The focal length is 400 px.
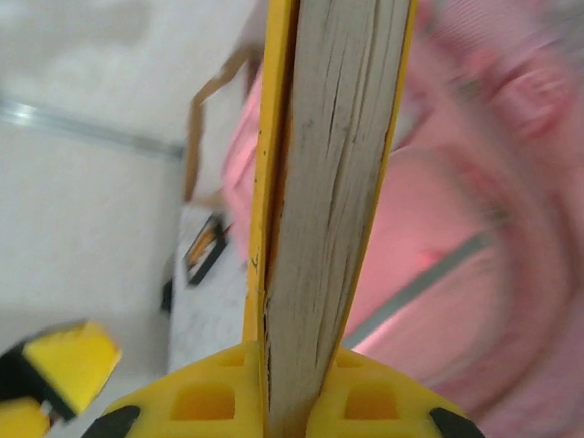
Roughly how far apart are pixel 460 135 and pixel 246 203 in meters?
0.276

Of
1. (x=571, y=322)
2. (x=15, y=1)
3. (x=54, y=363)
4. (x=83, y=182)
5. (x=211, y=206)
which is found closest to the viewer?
(x=571, y=322)

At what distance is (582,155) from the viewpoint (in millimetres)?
213

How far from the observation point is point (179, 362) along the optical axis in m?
0.761

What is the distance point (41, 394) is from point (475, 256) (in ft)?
0.919

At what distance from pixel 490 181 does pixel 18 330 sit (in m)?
0.830

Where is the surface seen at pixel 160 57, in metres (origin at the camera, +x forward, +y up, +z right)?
(0.623, 0.259, -0.211)

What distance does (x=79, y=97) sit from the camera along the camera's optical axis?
735mm

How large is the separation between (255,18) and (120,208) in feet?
1.776

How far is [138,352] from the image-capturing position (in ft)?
2.788

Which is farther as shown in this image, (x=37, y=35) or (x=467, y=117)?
(x=37, y=35)

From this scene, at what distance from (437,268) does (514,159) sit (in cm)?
7.8

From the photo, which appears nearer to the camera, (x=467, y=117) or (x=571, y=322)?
(x=571, y=322)

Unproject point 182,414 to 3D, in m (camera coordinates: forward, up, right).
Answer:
(0.070, -0.035, -0.020)

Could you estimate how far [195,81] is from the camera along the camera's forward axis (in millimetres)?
696

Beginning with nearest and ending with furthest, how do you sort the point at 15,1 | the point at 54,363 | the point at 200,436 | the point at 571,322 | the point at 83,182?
the point at 200,436 < the point at 571,322 < the point at 54,363 < the point at 15,1 < the point at 83,182

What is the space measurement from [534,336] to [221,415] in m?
0.200

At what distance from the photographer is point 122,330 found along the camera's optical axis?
0.838 m

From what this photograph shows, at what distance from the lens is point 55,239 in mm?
790

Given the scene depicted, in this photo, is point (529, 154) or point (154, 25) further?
point (154, 25)

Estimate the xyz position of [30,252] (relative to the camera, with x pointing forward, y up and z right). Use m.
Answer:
(0.759, -0.066, -0.511)

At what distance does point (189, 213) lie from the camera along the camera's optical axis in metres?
0.826

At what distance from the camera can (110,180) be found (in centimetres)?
87.7
